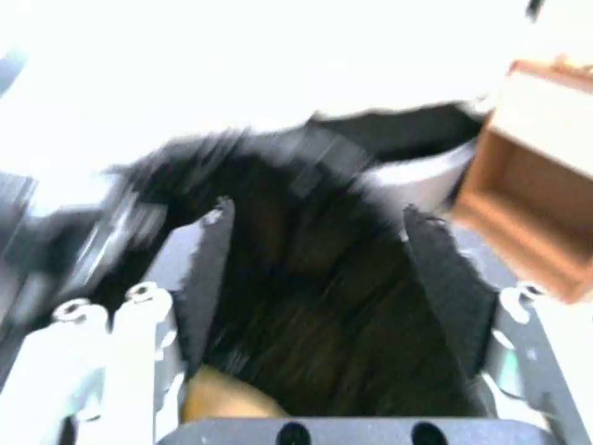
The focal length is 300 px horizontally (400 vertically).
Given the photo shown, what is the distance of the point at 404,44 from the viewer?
665 millimetres

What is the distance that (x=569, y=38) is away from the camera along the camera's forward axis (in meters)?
1.048

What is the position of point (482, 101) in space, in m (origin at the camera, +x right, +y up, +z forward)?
(0.627, 0.306, 1.009)

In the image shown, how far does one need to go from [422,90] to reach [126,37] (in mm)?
668

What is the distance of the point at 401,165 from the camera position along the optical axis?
84.5 cm

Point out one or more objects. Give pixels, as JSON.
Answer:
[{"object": "brown bag", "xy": [225, 396]}]

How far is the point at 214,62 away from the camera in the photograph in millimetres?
443

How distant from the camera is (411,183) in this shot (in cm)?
84.7

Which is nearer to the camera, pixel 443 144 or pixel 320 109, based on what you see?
pixel 320 109

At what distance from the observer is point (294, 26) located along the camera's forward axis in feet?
1.626

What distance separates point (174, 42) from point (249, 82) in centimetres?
12.6

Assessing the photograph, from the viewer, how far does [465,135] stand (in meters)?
1.017

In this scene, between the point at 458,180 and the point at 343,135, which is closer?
the point at 343,135

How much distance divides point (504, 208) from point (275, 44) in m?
0.973

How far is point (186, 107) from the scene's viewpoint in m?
0.446

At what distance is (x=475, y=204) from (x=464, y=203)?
0.037 meters

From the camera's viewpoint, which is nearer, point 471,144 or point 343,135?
point 343,135

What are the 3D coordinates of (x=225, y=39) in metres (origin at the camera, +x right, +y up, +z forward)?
(-0.105, 0.201, 0.438)
